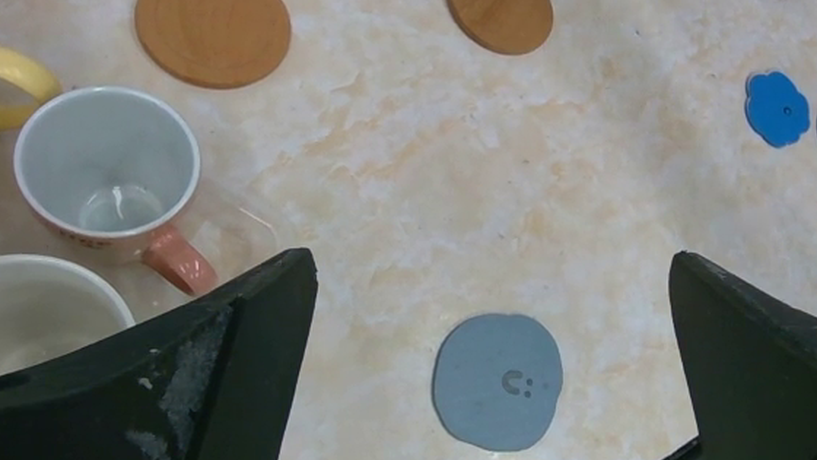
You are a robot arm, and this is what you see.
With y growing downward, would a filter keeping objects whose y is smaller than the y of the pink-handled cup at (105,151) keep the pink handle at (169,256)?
no
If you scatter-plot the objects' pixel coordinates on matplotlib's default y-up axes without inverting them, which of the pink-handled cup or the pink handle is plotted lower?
the pink-handled cup
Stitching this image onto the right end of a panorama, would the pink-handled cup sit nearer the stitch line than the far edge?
yes
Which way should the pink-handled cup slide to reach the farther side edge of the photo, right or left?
right
